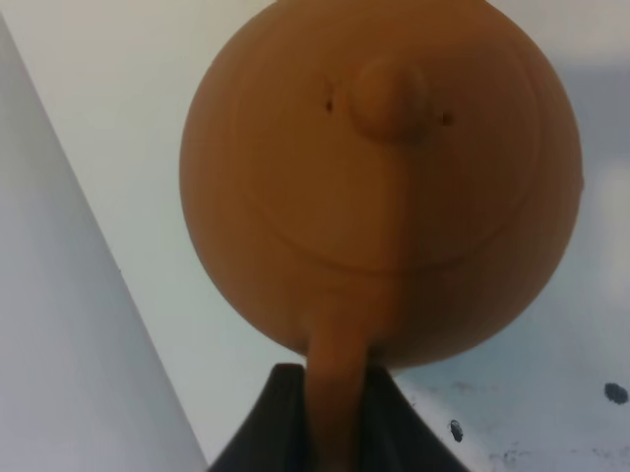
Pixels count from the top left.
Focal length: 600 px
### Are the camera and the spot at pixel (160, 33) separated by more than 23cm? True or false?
true

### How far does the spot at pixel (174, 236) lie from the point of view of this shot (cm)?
About 34.7cm.

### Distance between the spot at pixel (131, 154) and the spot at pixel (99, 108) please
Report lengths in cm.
Close to 3.6cm.

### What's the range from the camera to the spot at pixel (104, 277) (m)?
It's 0.422m away.

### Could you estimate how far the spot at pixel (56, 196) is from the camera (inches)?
I'd estimate 16.5in.

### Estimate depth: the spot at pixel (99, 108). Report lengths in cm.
Its depth is about 35.8cm.

